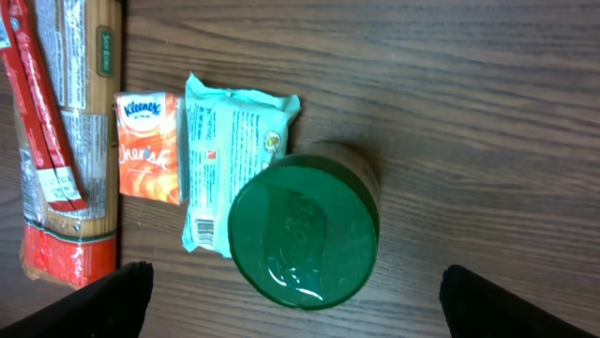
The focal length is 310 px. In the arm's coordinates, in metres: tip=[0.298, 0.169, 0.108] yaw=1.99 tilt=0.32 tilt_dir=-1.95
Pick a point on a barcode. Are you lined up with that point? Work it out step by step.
Barcode: at (202, 224)
Where the gripper would land: (315, 237)
Gap right in the image ≈ -0.090 m
Gap up in the image ≈ -0.029 m, after correcting for the viewing angle (in raw pixels, the point is above the landing spot)
Image right, in the arm's axes = (cos(yaw), sin(yaw)) = (cos(1.99), sin(1.99)) = (-0.407, 0.913)
Image up, in the arm's axes = (-sin(yaw), cos(yaw)) = (-0.913, -0.407)
Move = gap right * image right + gap up * image up = -0.090 * (-0.407, 0.913) + (-0.029) * (-0.913, -0.407) = (0.063, -0.070) m
Target = tip + move = (0.298, 0.169) + (0.063, -0.070) = (0.361, 0.099) m
Distance to move = sqrt(0.063^2 + (-0.070)^2) = 0.094 m
Lined up (within 0.02 m)? 0.094 >= 0.02, so no
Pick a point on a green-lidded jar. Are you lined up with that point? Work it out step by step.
Green-lidded jar: at (305, 210)
Where the gripper would land: (315, 237)
Gap right in the image ≈ -0.004 m
Gap up in the image ≈ 0.011 m
Image right, in the arm's axes = (cos(yaw), sin(yaw)) = (cos(1.99), sin(1.99)) = (-0.407, 0.913)
Image up, in the arm's axes = (-sin(yaw), cos(yaw)) = (-0.913, -0.407)
Move = gap right * image right + gap up * image up = -0.004 * (-0.407, 0.913) + 0.011 * (-0.913, -0.407) = (-0.008, -0.008) m
Target = tip + move = (0.298, 0.169) + (-0.008, -0.008) = (0.290, 0.161) m
Distance to move = sqrt((-0.008)^2 + (-0.008)^2) = 0.011 m
Lined up (within 0.02 m)? 0.011 < 0.02, so yes
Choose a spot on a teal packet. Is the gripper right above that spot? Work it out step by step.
Teal packet: at (240, 118)
Where the gripper would land: (315, 237)
Gap right in the image ≈ -0.056 m
Gap up in the image ≈ 0.046 m
Image right, in the arm's axes = (cos(yaw), sin(yaw)) = (cos(1.99), sin(1.99)) = (-0.407, 0.913)
Image up, in the arm's axes = (-sin(yaw), cos(yaw)) = (-0.913, -0.407)
Move = gap right * image right + gap up * image up = -0.056 * (-0.407, 0.913) + 0.046 * (-0.913, -0.407) = (-0.019, -0.070) m
Target = tip + move = (0.298, 0.169) + (-0.019, -0.070) = (0.279, 0.099) m
Distance to move = sqrt((-0.019)^2 + (-0.070)^2) = 0.073 m
Lined up (within 0.02 m)? 0.073 >= 0.02, so no
